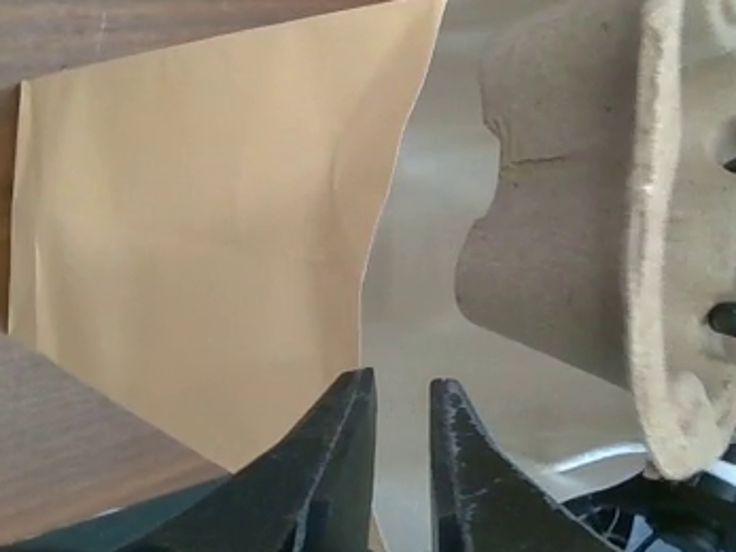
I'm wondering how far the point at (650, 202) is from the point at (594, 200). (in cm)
About 2 centimeters.
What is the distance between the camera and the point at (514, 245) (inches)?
About 6 inches.
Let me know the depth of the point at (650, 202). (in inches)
About 5 inches.
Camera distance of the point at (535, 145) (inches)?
About 6 inches.
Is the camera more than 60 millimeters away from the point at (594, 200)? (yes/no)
Yes.
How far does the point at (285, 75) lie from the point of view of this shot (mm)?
About 187 millimeters.
